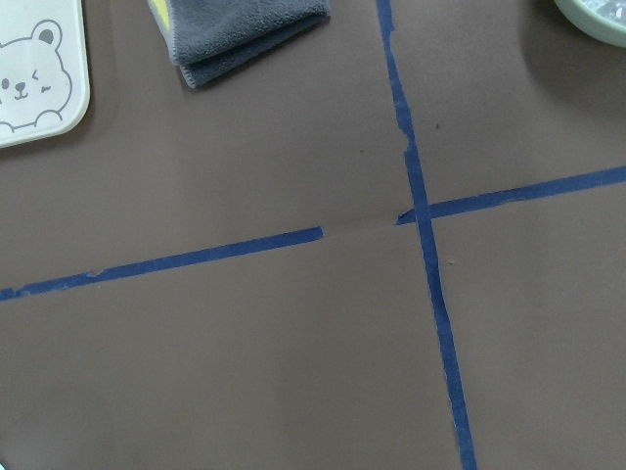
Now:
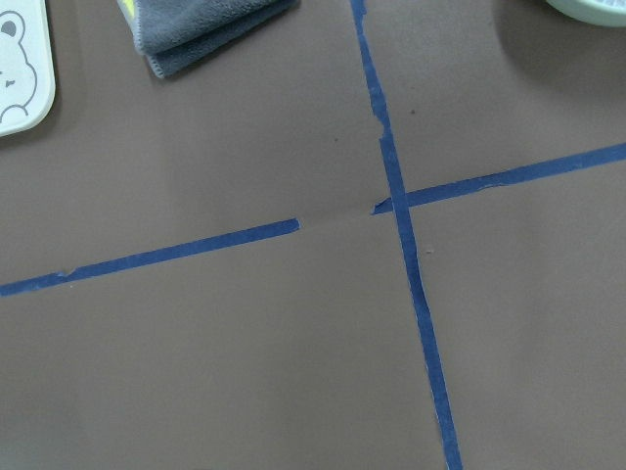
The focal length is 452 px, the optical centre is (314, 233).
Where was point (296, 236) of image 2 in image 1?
[320, 244]
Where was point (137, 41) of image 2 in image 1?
[172, 52]
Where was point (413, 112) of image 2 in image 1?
[437, 126]
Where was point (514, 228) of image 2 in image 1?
[534, 242]
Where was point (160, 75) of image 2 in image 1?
[192, 85]
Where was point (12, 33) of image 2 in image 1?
[49, 41]
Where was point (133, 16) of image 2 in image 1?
[168, 27]
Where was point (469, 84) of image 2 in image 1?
[492, 101]
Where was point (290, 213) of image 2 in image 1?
[314, 222]
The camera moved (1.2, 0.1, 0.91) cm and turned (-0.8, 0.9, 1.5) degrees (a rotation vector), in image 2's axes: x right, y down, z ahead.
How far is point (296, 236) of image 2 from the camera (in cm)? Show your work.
Same point in image 1: (320, 244)
Lens distortion: small
Without the rotation = (320, 244) rotated by (0.8, -0.9, -1.5) degrees = (313, 238)
Parallax in x = 313 - 296 = 17 px
Pixels from centre = 313 - 314 = -1 px
Depth = (focal length * move right - pixels from centre * move ahead) / parallax = (452 * 1.2 - (-1) * 0.91) / 17 = (542.4 - (-0.91)) / 17 = 543.31 / 17 = 32.0 cm
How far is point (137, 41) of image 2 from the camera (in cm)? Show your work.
Same point in image 1: (172, 52)
Lens distortion: small
Without the rotation = (172, 52) rotated by (0.8, -0.9, -1.5) degrees = (158, 48)
Parallax in x = 158 - 137 = 21 px
Pixels from centre = 158 - 314 = -156 px
Depth = (focal length * move right - pixels from centre * move ahead) / parallax = (452 * 1.2 - (-156) * 0.91) / 21 = (542.4 - (-141.96)) / 21 = 684.36 / 21 = 32.6 cm
